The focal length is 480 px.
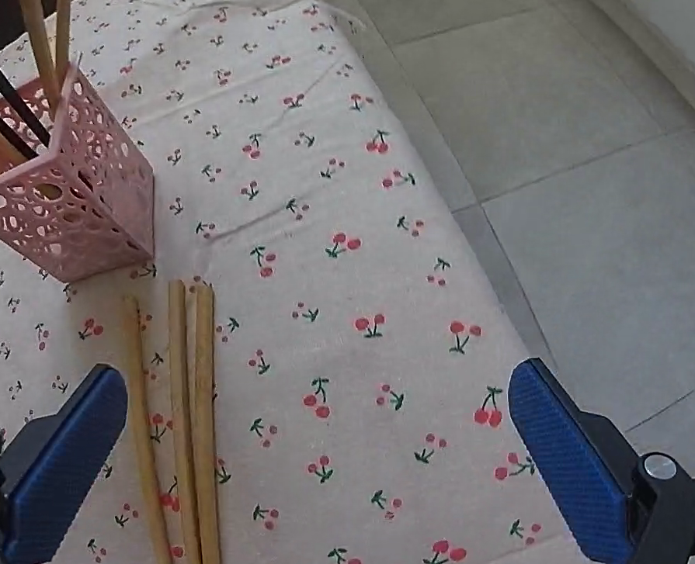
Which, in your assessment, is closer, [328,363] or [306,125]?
[328,363]

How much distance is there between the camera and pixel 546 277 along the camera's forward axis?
488mm

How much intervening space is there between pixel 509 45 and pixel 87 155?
628 mm

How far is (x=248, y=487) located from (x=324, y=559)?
48mm

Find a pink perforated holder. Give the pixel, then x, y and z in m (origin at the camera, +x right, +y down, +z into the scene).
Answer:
(70, 188), at (-0.127, -0.041, 0.191)

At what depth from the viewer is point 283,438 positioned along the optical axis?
0.210 metres

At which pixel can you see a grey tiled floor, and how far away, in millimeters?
(598, 111), 553 millimeters

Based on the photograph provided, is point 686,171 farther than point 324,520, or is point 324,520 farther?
point 686,171

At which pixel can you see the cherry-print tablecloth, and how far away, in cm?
(366, 267), 23.6 cm

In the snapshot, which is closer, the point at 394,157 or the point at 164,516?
the point at 164,516

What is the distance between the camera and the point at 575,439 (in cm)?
8.3

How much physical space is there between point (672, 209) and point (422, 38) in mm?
437

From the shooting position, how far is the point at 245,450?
21.0 cm

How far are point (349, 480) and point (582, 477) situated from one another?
13.7cm

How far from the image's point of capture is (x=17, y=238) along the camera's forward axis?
0.683 ft

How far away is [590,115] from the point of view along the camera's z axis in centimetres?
55.3

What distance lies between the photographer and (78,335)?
0.248 m

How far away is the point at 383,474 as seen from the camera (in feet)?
0.645

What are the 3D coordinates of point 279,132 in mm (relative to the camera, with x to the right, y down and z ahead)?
(-41, -91, 279)

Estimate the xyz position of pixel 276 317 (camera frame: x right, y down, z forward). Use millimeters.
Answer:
(-35, 18, 234)
